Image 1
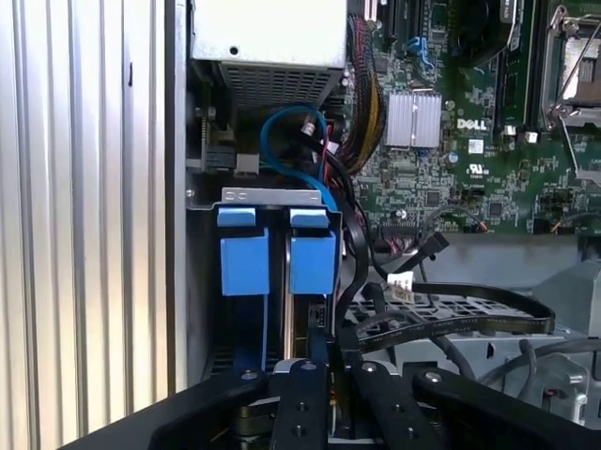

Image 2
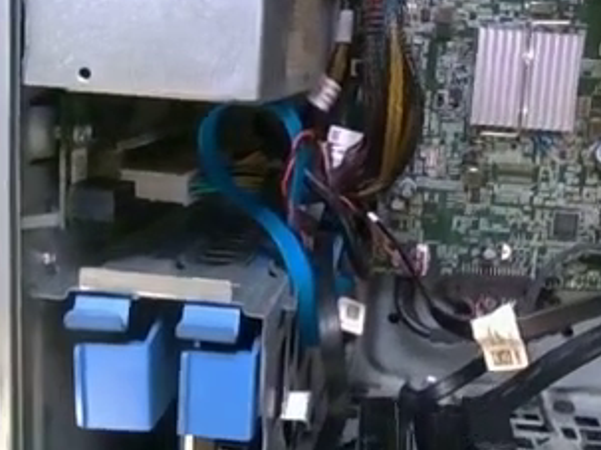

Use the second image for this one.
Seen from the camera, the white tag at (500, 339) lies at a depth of 22.9cm.
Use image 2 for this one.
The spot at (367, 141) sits 27.8cm from the camera.
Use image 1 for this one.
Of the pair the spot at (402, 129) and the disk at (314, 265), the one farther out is the spot at (402, 129).
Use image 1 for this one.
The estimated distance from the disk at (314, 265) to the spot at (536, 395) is 16.6cm.
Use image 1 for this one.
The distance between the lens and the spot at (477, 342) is 24.5cm.
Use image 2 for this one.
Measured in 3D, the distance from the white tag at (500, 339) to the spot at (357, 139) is 10.8cm.
